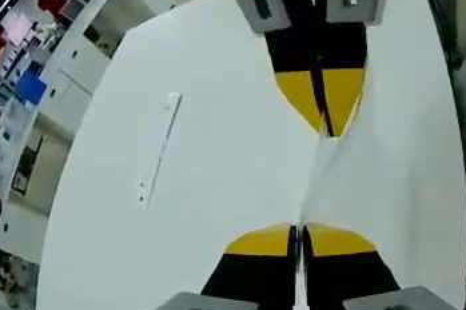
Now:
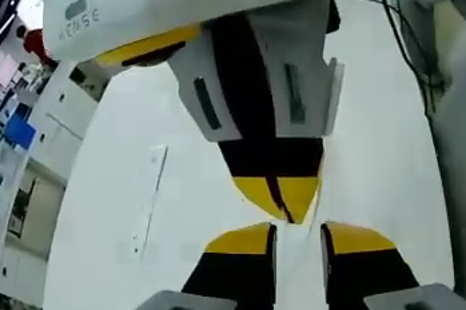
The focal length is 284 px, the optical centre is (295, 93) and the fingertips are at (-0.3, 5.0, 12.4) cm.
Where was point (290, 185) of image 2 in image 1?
[335, 80]
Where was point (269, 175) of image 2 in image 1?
[314, 69]
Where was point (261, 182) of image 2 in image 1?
[305, 77]
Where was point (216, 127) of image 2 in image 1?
[266, 16]
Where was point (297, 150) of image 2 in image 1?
[345, 37]
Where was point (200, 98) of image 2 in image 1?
out of view
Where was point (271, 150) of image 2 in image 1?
[320, 37]
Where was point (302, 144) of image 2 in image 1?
[350, 31]
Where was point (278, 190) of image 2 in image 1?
[322, 87]
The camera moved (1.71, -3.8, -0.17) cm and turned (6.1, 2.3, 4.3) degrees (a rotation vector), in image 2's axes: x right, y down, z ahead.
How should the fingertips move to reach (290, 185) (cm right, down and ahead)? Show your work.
Same point in image 1: (335, 80)
Lens distortion: small
Without the rotation = (335, 80) rotated by (-6.1, -2.3, -4.3) degrees = (323, 108)
Disparity in y = 108 - 185 = -77 px
Pixels from centre = 108 - 93 = 15 px
Depth = (focal length * move down - pixels from centre * move ahead) / disparity = (284 * (-3.8) - 15 * (-0.17)) / (-77) = (-1079.2 - (-2.55)) / (-77) = -1076.65 / (-77) = 14.0 cm
Right of the camera ~ -0.2 cm
Down from the camera ~ 4.7 cm
Offset = (right, down, depth) - fingertips = (-0.2, 4.7, 14.0) - (-0.3, 5.0, 12.4) = (0.1, -0.3, 1.6) cm
Between the fingers? no
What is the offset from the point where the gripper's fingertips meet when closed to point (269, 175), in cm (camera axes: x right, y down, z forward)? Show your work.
Same point in image 1: (314, 69)
Lens distortion: small
Without the rotation = (314, 69) rotated by (-6.1, -2.3, -4.3) degrees = (302, 98)
Disparity in y = 98 - 175 = -77 px
Pixels from centre = 98 - 93 = 5 px
Depth = (focal length * move down - pixels from centre * move ahead) / disparity = (284 * (-3.8) - 5 * (-0.17)) / (-77) = (-1079.2 - (-0.85)) / (-77) = -1078.35 / (-77) = 14.0 cm
Right of the camera ~ -1.3 cm
Down from the camera ~ 4.2 cm
Offset = (right, down, depth) - fingertips = (-1.3, 4.2, 14.0) - (-0.3, 5.0, 12.4) = (-1.0, -0.8, 1.6) cm
Between the fingers? no
